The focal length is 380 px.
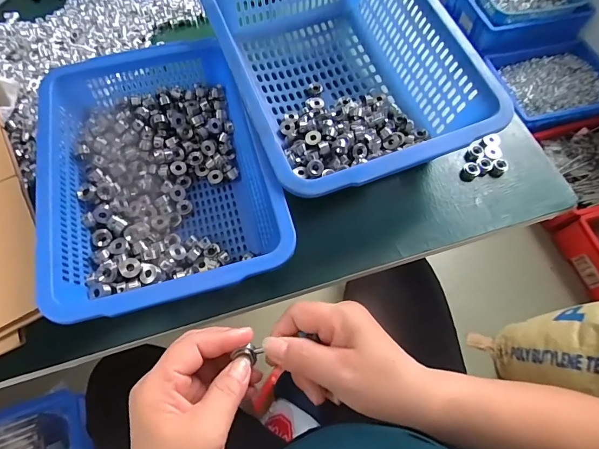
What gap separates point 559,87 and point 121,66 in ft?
5.21

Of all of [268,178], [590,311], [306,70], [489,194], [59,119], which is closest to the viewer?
[268,178]

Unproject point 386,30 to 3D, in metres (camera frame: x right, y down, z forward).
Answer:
(0.122, -0.276, 0.531)

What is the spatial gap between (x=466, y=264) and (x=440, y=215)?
3.507ft

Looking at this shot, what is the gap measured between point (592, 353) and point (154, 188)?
3.110 feet

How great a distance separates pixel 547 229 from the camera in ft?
4.11

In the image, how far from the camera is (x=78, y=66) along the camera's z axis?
42.9cm

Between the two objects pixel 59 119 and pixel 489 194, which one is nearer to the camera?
pixel 59 119

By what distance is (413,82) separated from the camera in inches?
20.17

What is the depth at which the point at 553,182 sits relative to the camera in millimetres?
498

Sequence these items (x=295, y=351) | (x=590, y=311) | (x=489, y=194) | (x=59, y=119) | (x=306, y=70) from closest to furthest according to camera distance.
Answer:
(x=295, y=351) < (x=59, y=119) < (x=489, y=194) < (x=306, y=70) < (x=590, y=311)

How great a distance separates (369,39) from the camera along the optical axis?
0.56m

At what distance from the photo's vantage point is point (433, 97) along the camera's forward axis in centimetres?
48.9

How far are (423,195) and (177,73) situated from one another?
1.152 ft

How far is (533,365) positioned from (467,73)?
84.8 cm

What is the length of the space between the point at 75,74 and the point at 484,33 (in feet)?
4.80

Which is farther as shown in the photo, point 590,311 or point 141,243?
point 590,311

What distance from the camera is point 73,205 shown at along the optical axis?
1.277ft

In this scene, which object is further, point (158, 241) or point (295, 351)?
point (158, 241)

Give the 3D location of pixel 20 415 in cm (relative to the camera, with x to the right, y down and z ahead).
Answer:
(-49.3, 33.6, 65.8)

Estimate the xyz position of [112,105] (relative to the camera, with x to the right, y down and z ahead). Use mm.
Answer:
(-236, -149, 457)

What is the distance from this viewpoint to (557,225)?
123.3 cm

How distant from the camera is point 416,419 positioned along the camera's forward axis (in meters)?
0.26
